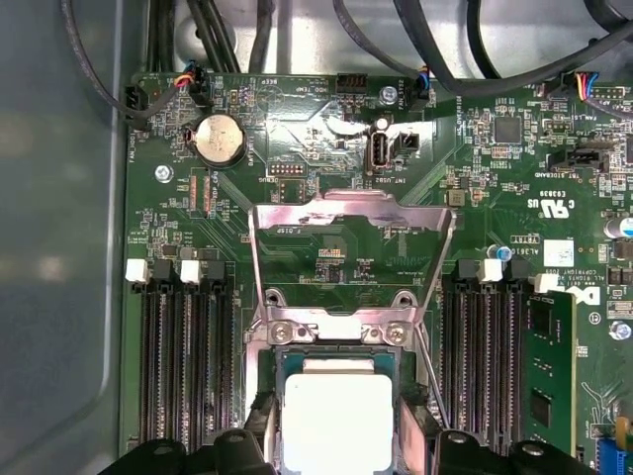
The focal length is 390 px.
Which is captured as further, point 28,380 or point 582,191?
point 582,191

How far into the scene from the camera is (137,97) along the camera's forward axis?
0.157m

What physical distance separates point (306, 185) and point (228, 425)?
0.344 feet

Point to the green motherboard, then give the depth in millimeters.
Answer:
[327, 148], 167 millimeters

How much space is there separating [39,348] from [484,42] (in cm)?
21.7

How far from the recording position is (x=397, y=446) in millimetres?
158

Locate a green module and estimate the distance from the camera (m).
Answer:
[549, 377], 0.144 m

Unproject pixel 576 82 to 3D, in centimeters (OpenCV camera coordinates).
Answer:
(10.2, -6.3, 15.2)

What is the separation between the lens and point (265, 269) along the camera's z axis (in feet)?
0.538

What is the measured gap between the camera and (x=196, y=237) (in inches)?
6.49

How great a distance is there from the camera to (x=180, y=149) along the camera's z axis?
16.6 centimetres

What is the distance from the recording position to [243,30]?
184 mm

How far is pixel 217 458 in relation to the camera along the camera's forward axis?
92 millimetres

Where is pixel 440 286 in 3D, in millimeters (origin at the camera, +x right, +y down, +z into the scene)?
(53, 18, 164)

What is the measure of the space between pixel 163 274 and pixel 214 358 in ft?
0.137

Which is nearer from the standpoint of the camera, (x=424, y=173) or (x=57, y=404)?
(x=57, y=404)

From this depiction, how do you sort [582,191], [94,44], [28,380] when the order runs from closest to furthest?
[28,380], [94,44], [582,191]

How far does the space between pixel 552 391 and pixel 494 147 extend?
0.325ft

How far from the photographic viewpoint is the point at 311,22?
0.182 meters
